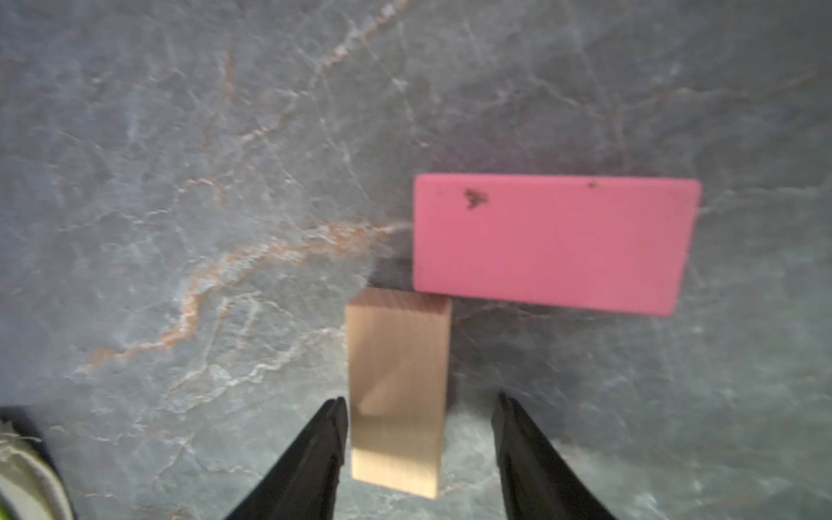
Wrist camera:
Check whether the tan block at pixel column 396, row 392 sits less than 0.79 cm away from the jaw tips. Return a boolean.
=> false
